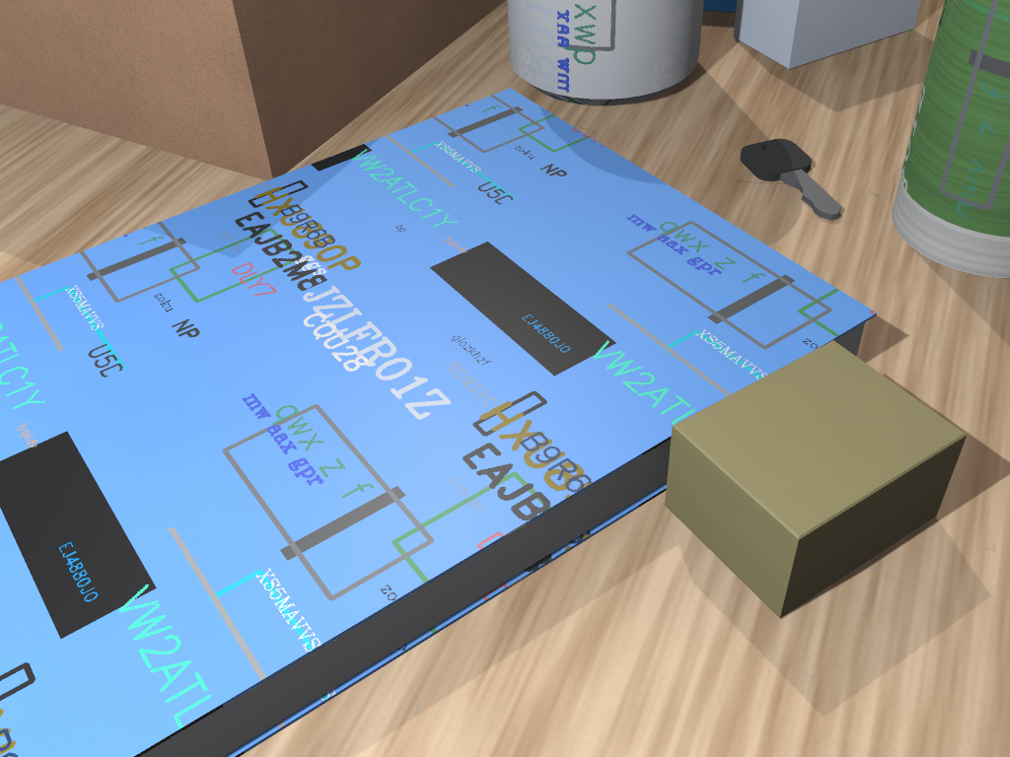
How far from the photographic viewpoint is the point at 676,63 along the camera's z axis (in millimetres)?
396

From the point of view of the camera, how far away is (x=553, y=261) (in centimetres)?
29.7

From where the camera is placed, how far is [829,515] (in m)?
0.21

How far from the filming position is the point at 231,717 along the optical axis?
20.4 centimetres

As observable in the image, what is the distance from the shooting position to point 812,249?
32.9cm

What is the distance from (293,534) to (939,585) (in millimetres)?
146

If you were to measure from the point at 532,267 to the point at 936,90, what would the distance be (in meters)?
0.13

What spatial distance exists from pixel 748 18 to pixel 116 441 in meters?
0.31

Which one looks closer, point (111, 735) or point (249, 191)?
point (111, 735)

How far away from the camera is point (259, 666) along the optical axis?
20.3 centimetres

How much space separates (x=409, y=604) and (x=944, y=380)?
0.530 ft

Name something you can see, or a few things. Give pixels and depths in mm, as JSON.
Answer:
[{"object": "block", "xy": [809, 473], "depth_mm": 222}]

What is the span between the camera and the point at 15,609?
8.49 inches

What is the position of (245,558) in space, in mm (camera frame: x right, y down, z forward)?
(-57, 39, 223)

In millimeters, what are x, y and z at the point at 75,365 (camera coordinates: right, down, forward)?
(-114, -4, 273)

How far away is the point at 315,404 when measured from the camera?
0.26 meters

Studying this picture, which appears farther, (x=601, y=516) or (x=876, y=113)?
(x=876, y=113)

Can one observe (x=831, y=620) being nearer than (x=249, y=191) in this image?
Yes
